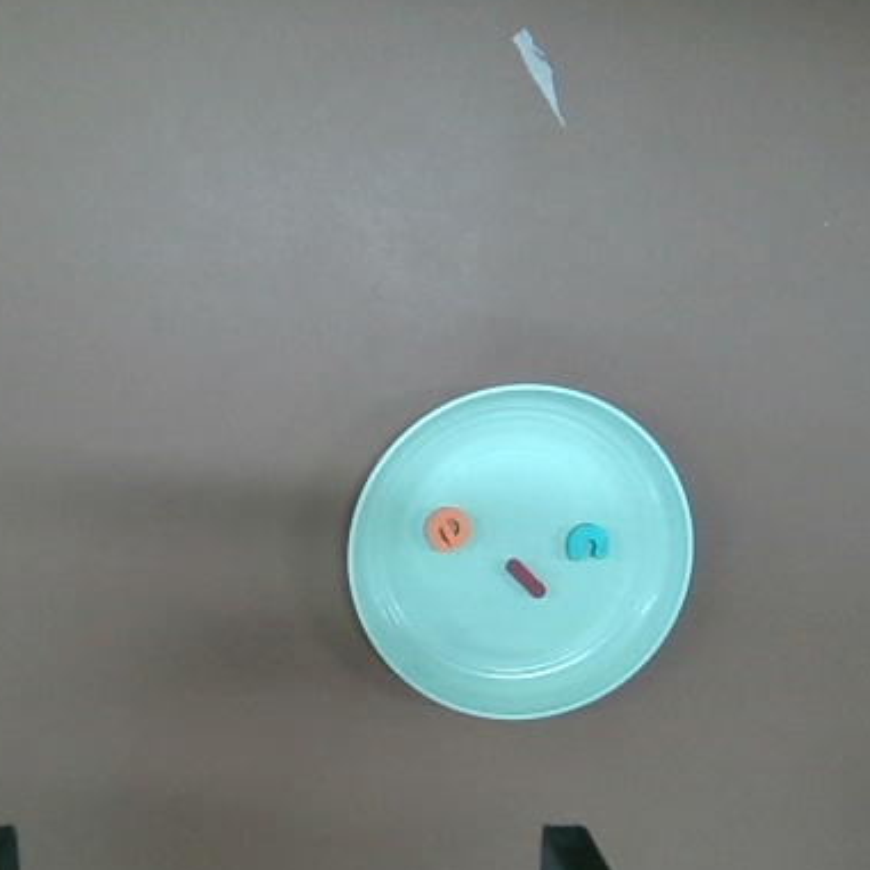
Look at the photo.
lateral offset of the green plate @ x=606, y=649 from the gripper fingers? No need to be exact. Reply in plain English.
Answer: To be in line with the green plate @ x=606, y=649, the fingertips should slide 7 inches to the right.
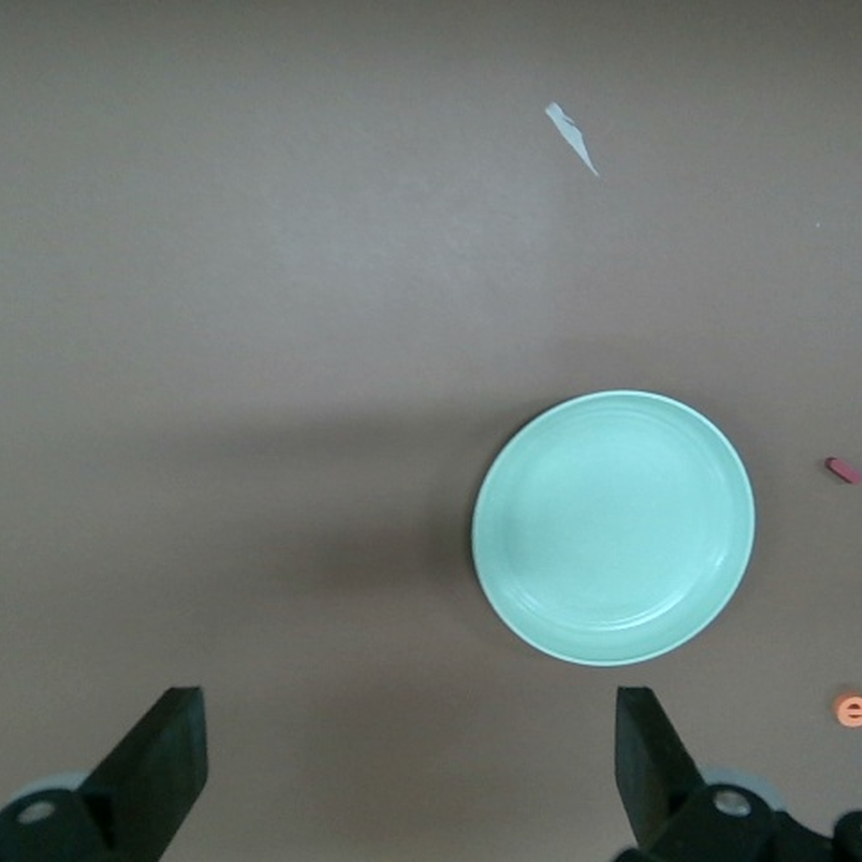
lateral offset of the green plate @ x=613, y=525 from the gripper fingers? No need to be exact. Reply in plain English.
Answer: To be in line with the green plate @ x=613, y=525, the fingertips should slide 5 inches to the right.
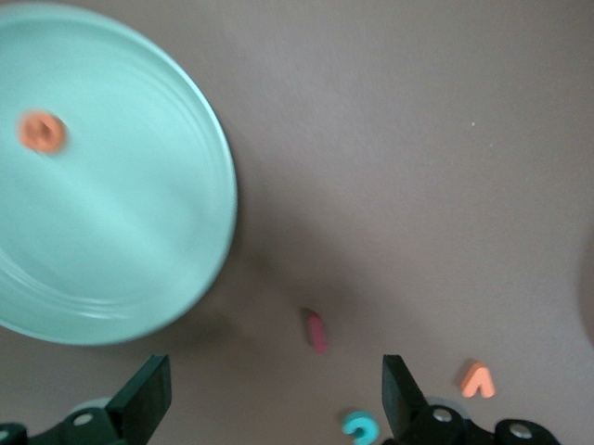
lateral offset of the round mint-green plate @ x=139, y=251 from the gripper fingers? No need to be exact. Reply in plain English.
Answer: To be in line with the round mint-green plate @ x=139, y=251, the fingertips should slide 4 inches to the left.
